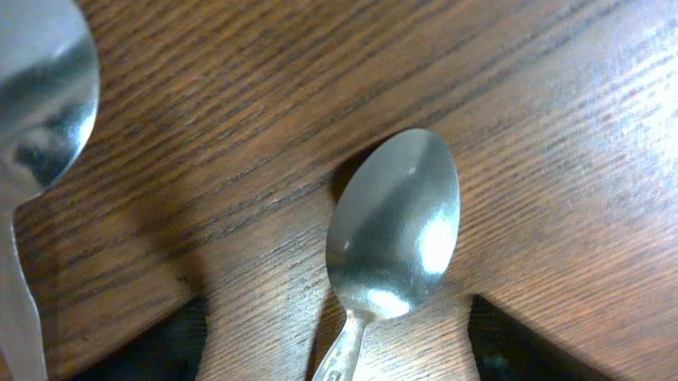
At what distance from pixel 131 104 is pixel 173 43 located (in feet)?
0.055

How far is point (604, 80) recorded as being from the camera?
75 millimetres

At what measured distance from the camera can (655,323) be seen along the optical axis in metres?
0.105

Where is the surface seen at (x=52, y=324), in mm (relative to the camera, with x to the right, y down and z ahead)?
(-85, 40, 101)

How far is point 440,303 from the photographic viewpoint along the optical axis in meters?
0.100

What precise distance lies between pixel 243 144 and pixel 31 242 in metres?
0.064

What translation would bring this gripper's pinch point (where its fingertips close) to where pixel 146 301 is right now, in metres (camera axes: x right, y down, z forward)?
(-0.055, -0.002, 0.003)

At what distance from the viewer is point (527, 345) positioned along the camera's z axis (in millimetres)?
66

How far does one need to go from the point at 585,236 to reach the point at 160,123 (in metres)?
0.111

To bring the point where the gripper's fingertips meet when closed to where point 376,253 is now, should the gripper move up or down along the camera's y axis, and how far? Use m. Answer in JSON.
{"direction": "up", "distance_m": 0.020}

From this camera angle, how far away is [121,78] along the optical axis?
7.3 cm

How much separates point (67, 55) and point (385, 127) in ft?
0.221

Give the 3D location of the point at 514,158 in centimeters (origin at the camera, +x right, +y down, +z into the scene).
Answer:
(4.2, -0.8, 8.2)

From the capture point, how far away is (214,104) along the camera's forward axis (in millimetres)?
75

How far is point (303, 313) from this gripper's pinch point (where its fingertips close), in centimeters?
1.1

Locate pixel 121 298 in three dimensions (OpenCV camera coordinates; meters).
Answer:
(-0.063, 0.031, 0.097)

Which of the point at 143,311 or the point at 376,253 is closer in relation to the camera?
the point at 376,253

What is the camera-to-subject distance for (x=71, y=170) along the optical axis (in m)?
0.081

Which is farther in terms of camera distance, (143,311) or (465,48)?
(143,311)

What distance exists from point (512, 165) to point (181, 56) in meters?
0.079

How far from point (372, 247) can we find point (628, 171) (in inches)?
2.61

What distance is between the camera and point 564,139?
0.080m

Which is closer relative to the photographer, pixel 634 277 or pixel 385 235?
pixel 385 235

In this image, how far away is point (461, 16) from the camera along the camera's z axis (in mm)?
69

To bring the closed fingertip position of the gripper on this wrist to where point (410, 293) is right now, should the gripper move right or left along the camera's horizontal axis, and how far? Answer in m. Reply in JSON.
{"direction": "right", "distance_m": 0.017}
